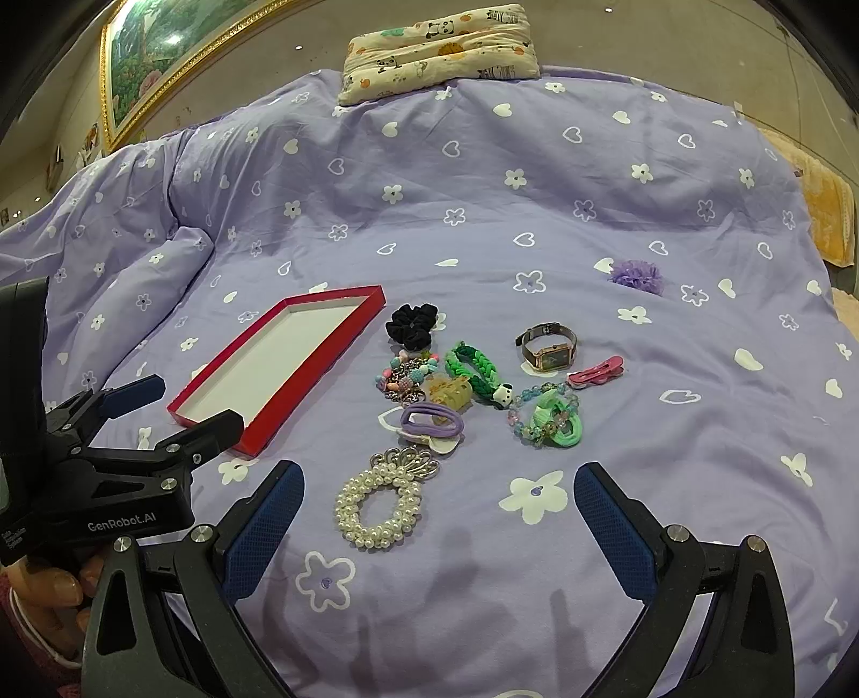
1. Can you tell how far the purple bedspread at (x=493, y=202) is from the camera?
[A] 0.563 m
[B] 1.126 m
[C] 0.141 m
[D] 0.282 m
A
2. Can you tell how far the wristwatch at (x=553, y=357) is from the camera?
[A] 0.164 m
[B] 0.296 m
B
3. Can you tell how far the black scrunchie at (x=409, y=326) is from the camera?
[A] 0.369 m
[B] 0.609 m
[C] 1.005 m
A
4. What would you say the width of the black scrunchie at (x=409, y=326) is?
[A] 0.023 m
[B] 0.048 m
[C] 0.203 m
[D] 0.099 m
B
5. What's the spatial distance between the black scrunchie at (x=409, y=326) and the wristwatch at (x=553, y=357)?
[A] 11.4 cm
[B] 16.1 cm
B
